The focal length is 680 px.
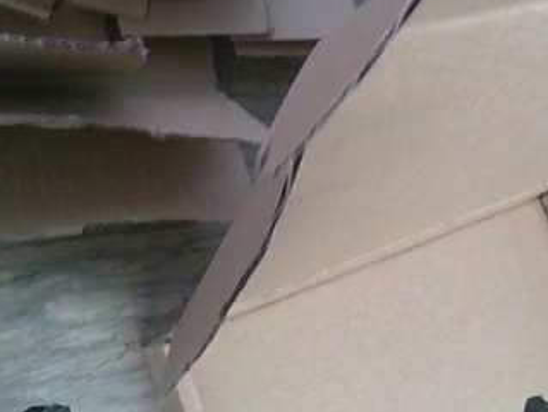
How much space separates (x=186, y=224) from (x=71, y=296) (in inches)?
1.85

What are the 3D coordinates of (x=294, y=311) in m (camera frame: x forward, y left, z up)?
(0.253, -0.008, -0.039)

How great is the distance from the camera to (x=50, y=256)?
0.734 feet

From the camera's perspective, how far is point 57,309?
0.221m

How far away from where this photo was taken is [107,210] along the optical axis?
20.3 centimetres

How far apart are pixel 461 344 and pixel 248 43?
0.150 meters

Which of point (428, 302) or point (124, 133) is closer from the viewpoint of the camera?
point (124, 133)

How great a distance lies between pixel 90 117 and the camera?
18.4cm

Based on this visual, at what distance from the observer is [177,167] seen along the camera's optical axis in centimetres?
22.2

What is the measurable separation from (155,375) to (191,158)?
0.072 meters

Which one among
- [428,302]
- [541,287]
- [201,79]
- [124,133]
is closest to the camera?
[124,133]

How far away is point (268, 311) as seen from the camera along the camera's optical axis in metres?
0.249

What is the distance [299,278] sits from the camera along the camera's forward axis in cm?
23.2

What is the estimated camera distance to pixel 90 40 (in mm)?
225

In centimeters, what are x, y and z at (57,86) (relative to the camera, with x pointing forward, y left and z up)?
(21.0, 6.7, 3.7)

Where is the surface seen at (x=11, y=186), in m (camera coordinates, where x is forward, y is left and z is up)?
(0.196, 0.076, 0.006)

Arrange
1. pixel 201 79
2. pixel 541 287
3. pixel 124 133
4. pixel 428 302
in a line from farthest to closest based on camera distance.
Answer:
pixel 541 287 → pixel 428 302 → pixel 201 79 → pixel 124 133

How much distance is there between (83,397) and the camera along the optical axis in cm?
21.8

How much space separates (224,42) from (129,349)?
0.123 meters

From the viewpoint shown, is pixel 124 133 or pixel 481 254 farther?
pixel 481 254

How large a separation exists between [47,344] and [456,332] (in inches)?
6.34

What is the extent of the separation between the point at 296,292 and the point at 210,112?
79mm

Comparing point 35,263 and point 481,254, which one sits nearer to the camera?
point 35,263
